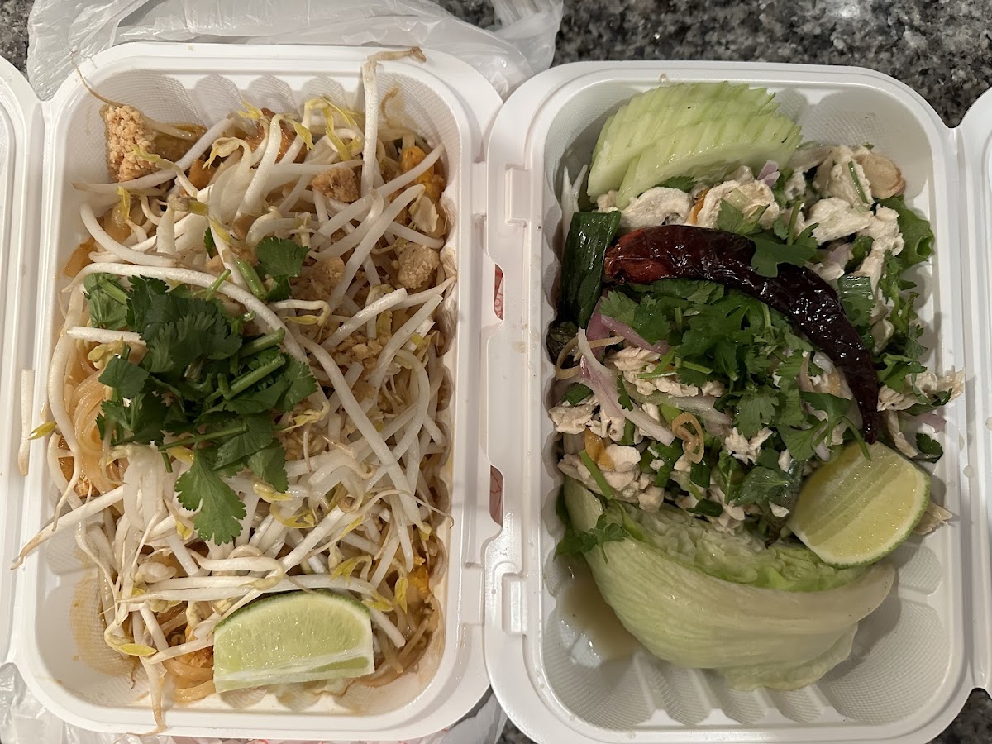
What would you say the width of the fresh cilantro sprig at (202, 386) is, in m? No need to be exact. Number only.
0.06
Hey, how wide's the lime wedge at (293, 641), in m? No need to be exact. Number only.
0.03
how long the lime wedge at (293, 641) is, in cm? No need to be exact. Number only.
5
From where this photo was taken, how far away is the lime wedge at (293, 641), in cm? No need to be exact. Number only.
26
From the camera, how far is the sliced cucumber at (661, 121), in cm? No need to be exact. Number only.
27
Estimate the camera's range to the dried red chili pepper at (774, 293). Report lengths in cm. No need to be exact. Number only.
26
